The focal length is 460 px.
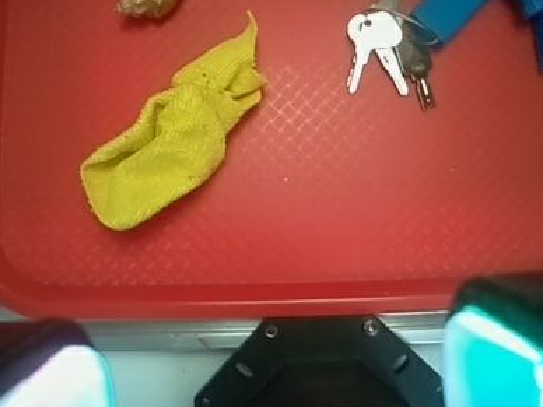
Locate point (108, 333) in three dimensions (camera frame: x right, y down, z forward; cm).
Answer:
(-10.1, 8.1, 28.8)

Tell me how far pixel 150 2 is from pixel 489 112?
8.92 inches

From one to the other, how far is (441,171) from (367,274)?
8.1 cm

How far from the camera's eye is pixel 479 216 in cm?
29.0

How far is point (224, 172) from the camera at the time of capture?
28.9 cm

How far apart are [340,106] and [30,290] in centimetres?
22.3

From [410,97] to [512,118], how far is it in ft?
0.231

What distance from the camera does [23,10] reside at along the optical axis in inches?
11.61

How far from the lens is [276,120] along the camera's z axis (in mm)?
292

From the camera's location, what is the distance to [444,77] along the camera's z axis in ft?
0.968

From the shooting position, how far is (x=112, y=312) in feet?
0.907

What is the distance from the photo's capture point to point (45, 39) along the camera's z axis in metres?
0.294

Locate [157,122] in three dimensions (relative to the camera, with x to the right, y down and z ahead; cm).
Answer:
(-6.2, -4.4, 25.1)

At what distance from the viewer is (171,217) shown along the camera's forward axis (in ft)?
0.943

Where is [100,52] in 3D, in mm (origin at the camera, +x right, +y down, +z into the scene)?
(-111, -98, 294)

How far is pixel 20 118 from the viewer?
0.291 metres

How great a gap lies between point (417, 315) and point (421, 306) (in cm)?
1.3

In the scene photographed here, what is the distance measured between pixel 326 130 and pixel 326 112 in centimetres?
1.2
